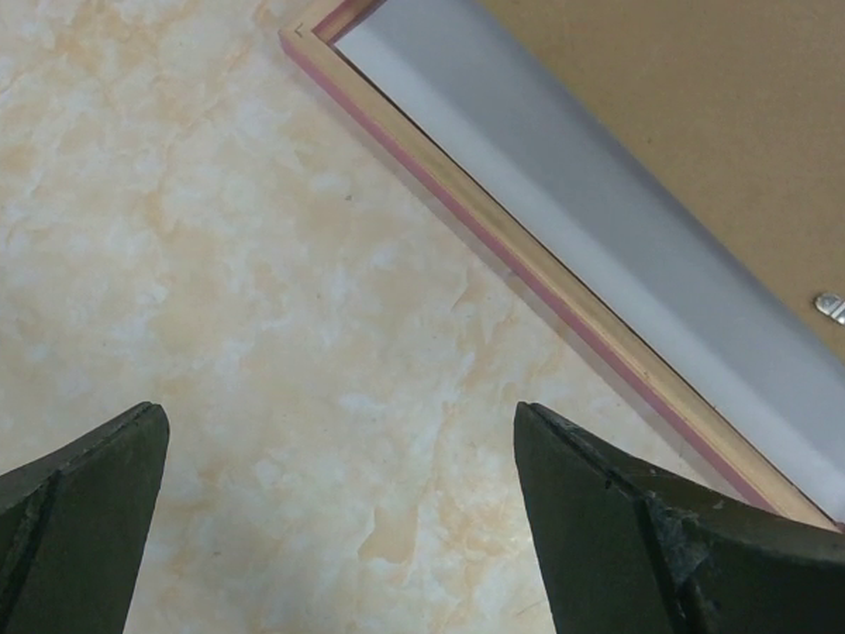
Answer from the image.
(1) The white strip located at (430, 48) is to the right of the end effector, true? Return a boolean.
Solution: true
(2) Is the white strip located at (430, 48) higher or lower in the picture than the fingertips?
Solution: higher
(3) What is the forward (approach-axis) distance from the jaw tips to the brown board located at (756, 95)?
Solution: 13.8 cm
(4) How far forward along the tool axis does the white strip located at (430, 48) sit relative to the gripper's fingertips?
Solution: 30.4 cm
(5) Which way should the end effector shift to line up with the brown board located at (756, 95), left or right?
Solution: right
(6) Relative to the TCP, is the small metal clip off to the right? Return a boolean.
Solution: true
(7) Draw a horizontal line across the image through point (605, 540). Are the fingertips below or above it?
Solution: above
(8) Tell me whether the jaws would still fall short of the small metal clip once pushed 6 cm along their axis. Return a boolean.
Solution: true
